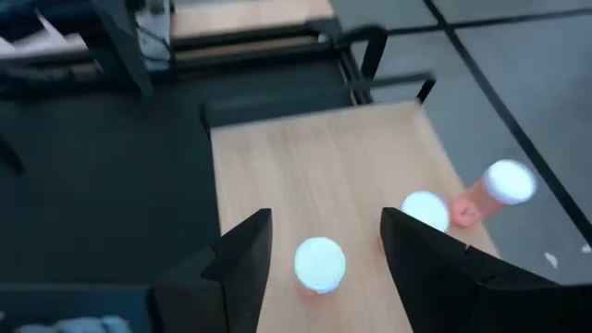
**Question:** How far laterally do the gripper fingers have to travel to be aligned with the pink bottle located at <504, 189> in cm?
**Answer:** 11.4 cm to the right

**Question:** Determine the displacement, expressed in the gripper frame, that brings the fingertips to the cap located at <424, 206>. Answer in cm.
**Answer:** 6.2 cm to the right; 2.4 cm down; 5.6 cm forward

